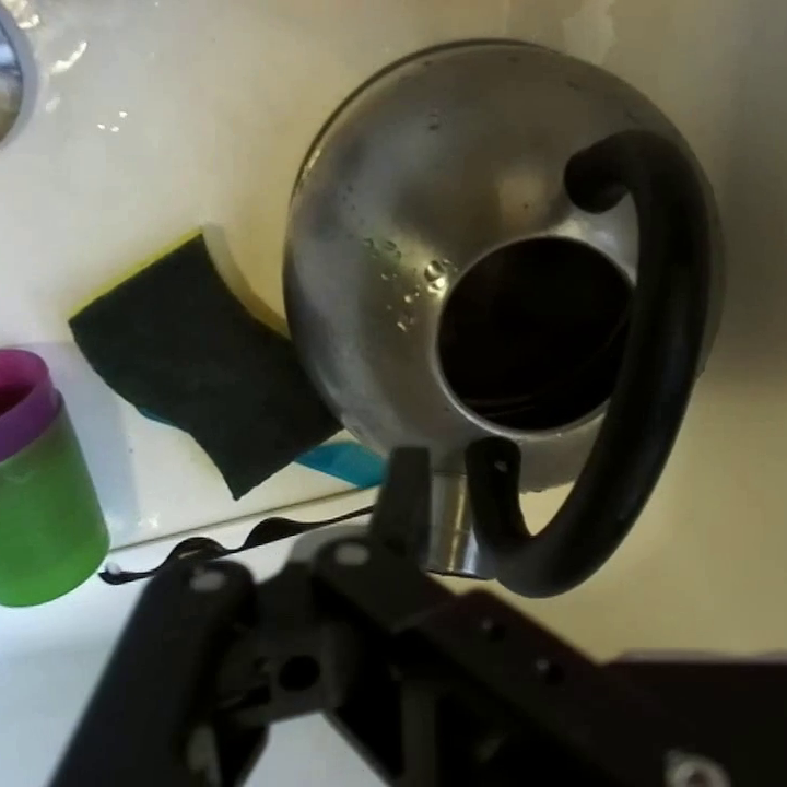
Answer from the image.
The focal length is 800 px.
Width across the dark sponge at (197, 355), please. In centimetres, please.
roughly 6.8 centimetres
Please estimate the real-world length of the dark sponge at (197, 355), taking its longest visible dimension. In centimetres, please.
It's 11.3 centimetres long.
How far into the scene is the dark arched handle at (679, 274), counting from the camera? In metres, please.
About 0.182 metres.
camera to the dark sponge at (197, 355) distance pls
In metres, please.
Its depth is about 0.368 metres.
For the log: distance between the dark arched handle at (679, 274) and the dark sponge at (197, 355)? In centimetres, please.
~25.8 centimetres
